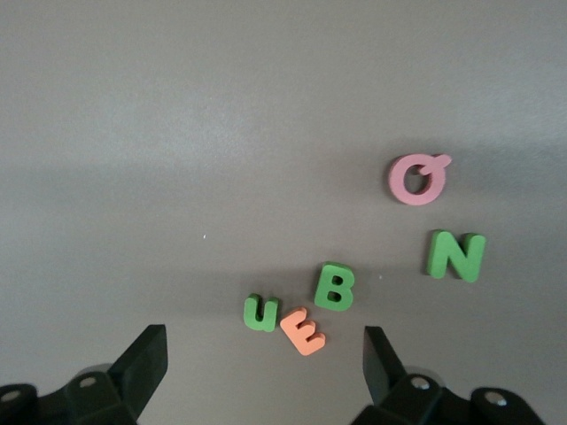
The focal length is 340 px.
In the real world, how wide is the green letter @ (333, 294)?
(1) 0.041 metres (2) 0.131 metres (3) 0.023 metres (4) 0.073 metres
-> (3)
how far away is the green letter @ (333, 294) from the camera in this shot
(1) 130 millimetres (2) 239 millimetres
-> (2)
